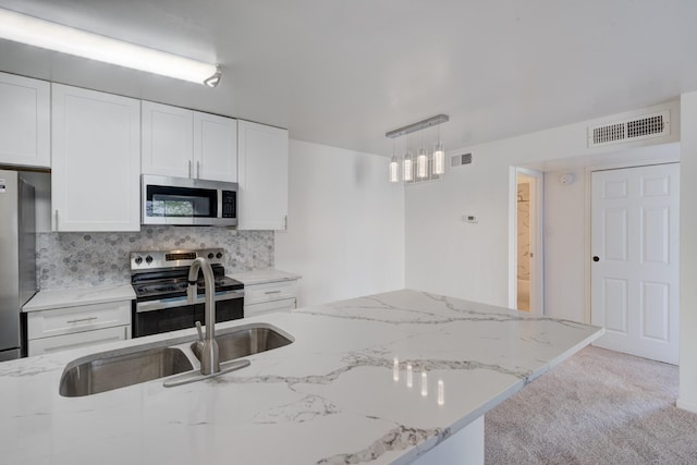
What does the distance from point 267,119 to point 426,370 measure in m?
2.59

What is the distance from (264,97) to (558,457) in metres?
2.98

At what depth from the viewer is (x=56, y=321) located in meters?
2.01

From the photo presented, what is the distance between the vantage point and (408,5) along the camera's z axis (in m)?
1.48

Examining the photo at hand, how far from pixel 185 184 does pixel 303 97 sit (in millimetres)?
1144

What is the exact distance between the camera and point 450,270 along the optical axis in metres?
4.19

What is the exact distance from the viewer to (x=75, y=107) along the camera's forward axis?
87.3 inches

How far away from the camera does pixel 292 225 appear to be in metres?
3.67

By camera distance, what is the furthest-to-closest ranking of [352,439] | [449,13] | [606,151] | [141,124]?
[606,151] > [141,124] > [449,13] > [352,439]

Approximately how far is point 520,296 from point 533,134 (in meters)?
3.19

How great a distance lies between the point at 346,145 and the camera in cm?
391

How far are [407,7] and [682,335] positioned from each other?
290cm

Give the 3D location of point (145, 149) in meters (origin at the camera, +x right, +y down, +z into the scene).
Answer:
(-1.52, -0.62, 2.48)

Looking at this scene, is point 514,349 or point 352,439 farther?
point 514,349

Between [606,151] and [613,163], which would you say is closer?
[606,151]

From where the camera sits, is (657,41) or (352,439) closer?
(352,439)

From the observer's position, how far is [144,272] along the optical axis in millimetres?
2697

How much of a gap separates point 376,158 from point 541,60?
2.61m

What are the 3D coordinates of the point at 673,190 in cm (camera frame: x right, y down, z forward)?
(313, -41, 318)

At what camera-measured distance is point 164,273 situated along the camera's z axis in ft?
9.11

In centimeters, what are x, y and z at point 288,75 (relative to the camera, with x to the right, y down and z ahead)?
(-39, -101, 213)

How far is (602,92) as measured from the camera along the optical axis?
94.1 inches

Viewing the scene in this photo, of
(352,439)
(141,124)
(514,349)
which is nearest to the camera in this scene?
(352,439)
